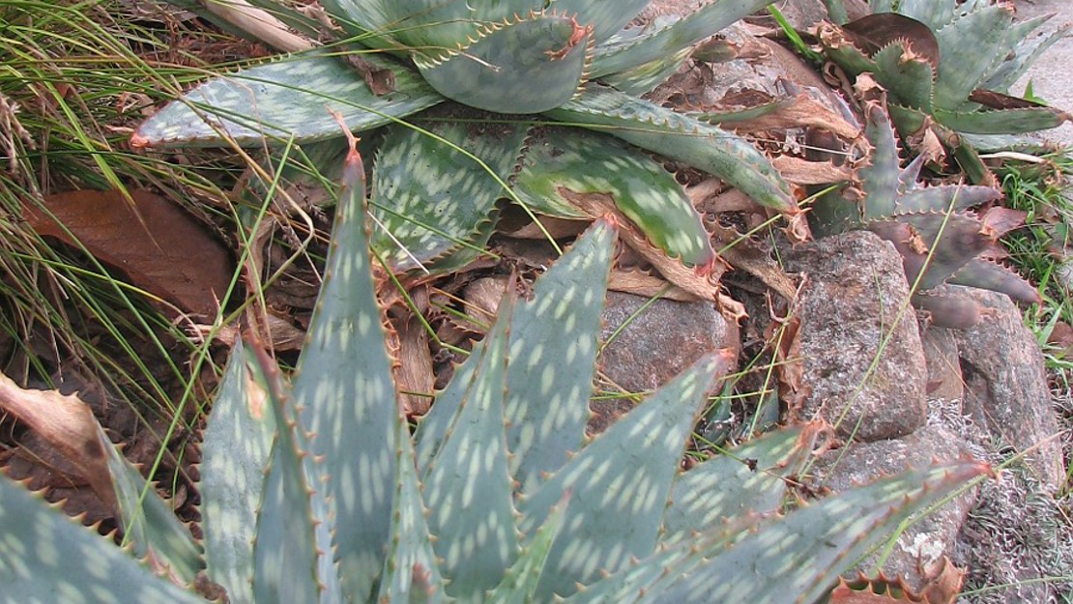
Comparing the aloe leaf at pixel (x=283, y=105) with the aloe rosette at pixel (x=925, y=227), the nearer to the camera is the aloe leaf.
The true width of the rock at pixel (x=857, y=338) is 9.7 cm.
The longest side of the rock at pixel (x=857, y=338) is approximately 17.4 cm.
